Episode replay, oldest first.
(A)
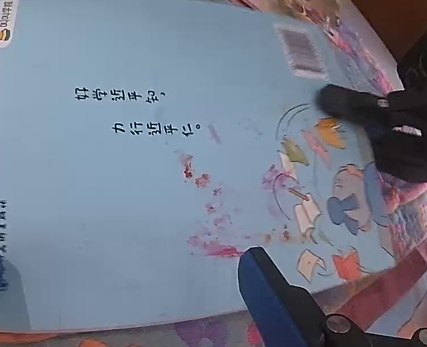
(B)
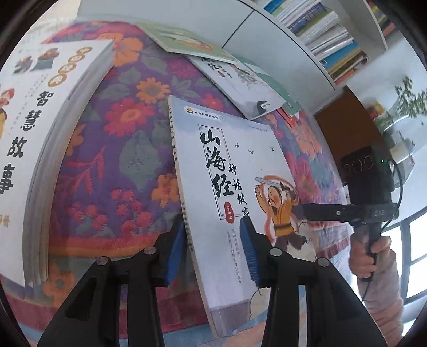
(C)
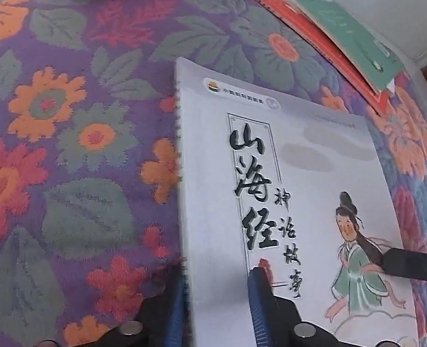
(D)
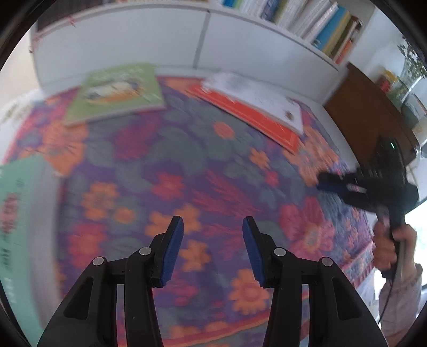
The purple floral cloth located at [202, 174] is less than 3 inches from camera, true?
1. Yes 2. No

2

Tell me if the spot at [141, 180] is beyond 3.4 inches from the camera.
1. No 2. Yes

2

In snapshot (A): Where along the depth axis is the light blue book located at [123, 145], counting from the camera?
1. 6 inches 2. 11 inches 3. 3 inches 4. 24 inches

1

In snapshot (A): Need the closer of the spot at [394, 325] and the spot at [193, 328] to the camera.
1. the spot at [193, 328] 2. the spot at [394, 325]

1

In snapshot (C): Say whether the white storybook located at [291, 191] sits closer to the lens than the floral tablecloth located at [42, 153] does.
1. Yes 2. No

2

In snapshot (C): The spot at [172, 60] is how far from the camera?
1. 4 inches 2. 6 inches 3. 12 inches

2

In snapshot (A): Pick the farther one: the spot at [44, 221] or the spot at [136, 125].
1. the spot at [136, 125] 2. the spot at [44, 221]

1

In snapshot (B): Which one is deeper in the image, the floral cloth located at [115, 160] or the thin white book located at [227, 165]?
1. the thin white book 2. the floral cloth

1

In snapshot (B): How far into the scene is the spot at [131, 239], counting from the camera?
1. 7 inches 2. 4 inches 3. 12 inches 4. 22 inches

2

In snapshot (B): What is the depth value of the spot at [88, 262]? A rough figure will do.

3 inches.

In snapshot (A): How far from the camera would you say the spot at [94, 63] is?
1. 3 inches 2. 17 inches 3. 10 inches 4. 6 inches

4

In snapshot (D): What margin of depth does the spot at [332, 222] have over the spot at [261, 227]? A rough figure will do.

1 inch.

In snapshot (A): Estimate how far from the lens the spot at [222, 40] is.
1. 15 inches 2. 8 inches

2

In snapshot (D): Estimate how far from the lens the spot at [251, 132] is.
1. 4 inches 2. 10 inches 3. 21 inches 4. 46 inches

2

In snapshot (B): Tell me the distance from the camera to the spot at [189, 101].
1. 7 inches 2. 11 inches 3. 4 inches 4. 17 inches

1

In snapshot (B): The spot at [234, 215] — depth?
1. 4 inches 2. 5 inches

2

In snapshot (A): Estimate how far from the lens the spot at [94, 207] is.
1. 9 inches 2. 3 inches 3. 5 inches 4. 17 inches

3

